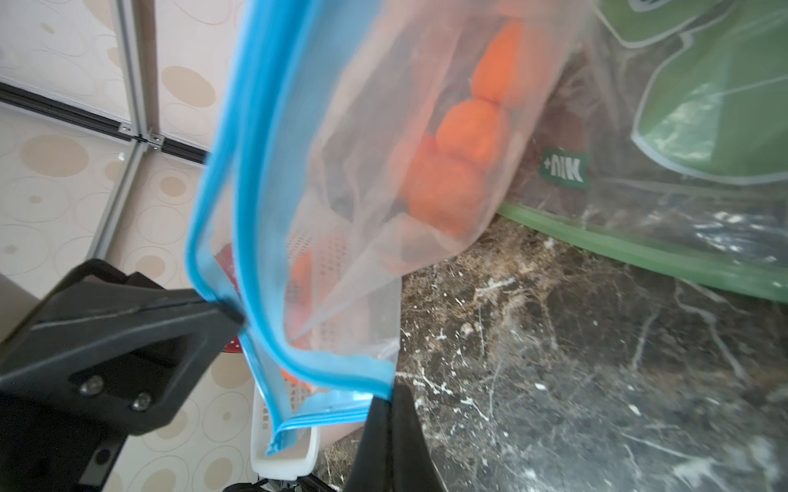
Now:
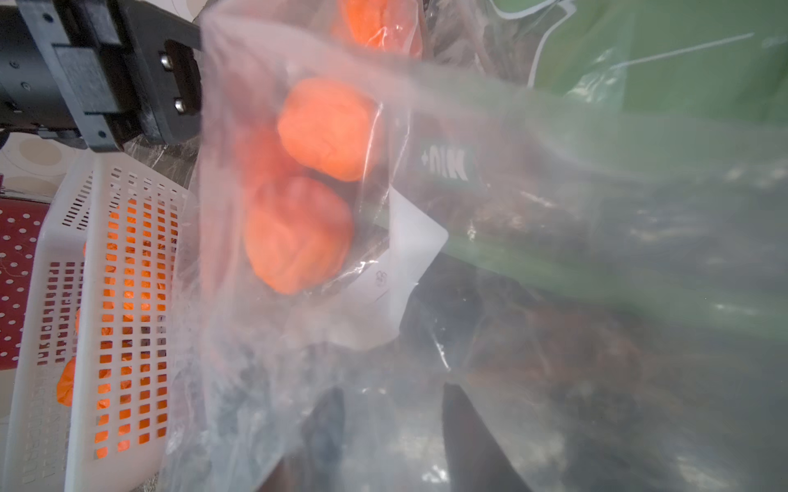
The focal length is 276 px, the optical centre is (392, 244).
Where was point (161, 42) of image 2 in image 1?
moved
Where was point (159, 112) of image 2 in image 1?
moved
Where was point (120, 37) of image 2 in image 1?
moved
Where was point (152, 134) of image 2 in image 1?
moved
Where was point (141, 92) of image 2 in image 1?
moved
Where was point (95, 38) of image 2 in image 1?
moved
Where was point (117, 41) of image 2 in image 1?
moved
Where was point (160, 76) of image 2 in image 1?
moved
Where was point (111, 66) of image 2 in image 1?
moved
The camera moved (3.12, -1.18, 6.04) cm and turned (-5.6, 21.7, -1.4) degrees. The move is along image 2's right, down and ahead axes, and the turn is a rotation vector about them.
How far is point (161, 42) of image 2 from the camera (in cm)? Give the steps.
Match in image 1: it moved, so can't triangulate
Estimated depth ~ 15.3 cm
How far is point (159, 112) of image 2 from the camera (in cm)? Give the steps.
Match in image 1: it moved, so can't triangulate
Estimated depth ~ 16.3 cm
